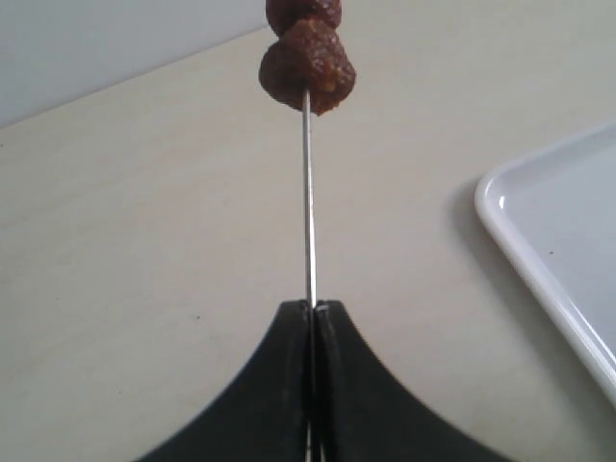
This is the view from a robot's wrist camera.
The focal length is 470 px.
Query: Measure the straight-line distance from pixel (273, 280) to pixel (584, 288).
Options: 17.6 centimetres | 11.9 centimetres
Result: 17.6 centimetres
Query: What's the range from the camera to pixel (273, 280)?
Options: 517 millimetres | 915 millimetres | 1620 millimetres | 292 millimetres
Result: 292 millimetres
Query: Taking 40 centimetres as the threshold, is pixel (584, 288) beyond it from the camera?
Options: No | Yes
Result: No
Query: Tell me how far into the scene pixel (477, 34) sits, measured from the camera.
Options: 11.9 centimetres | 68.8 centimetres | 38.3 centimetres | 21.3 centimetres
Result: 38.3 centimetres
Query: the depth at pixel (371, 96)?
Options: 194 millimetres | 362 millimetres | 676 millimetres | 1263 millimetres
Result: 362 millimetres
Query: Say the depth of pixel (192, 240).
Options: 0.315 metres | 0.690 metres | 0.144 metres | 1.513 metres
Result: 0.315 metres
